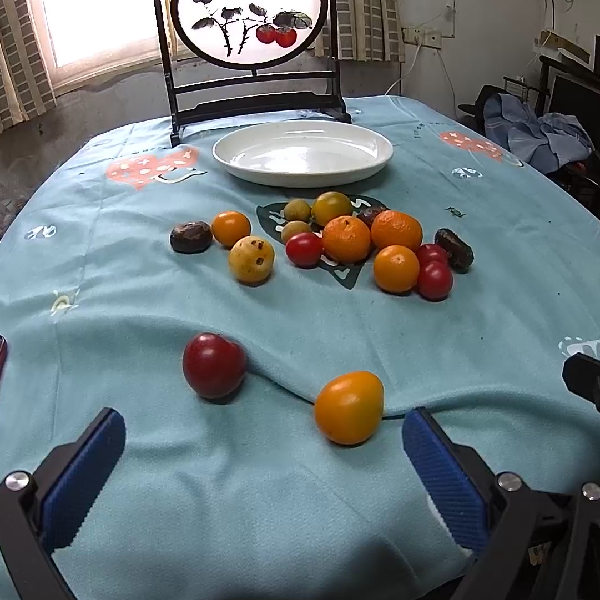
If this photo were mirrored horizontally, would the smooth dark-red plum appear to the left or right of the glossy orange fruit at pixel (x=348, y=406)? Right.
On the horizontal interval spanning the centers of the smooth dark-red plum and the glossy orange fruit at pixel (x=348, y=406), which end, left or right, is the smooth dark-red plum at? Left.
